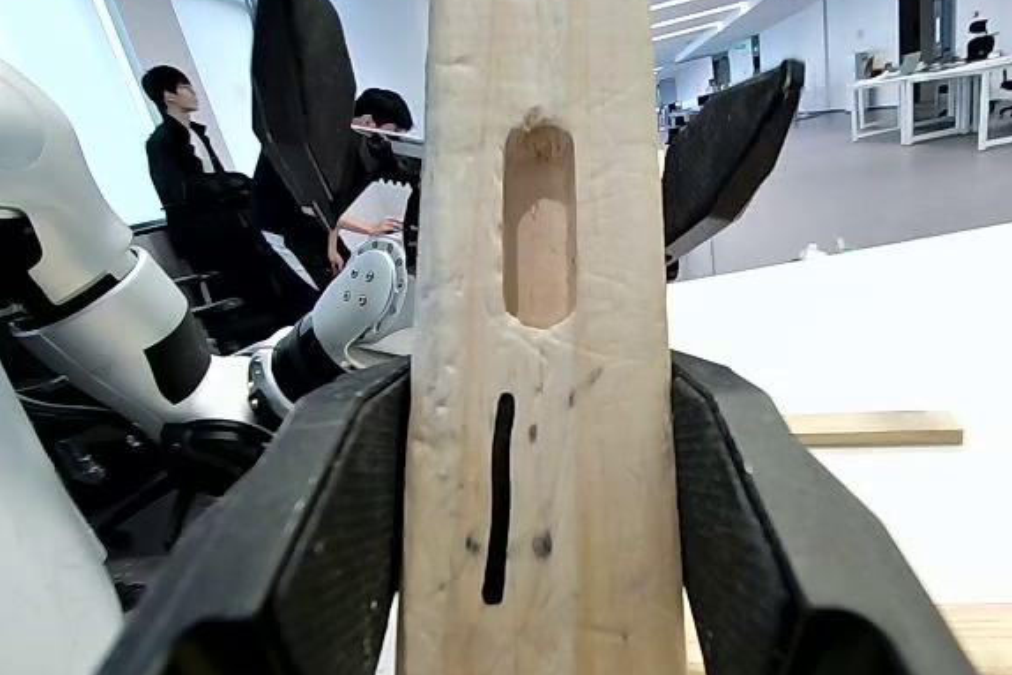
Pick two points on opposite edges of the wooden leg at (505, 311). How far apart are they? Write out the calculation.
True size ≈ 3.7 cm
Endpoints: (418, 311), (663, 311)
Apparent size = 663 − 418 = 245 px
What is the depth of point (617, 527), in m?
0.074
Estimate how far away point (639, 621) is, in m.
0.072
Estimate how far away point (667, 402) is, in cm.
7.7
